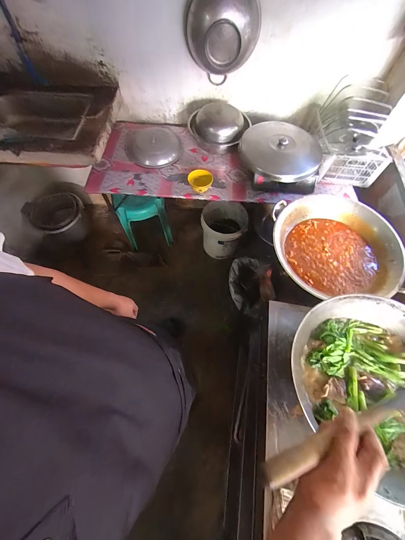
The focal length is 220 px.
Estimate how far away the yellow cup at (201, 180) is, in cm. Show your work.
Endpoints: (187, 180), (213, 180)
True size: about 12.3 cm
Size in pixels = 213 - 187 = 26 px
Depth = focal length * true size / size in pixels = 220 * 12.3 / 26 = 104.1 cm
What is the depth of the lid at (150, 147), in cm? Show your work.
Endpoints: (125, 147), (182, 147)
True size: about 30.0 cm
Size in pixels = 182 - 125 = 57 px
Depth = focal length * true size / size in pixels = 220 * 30.0 / 57 = 115.8 cm
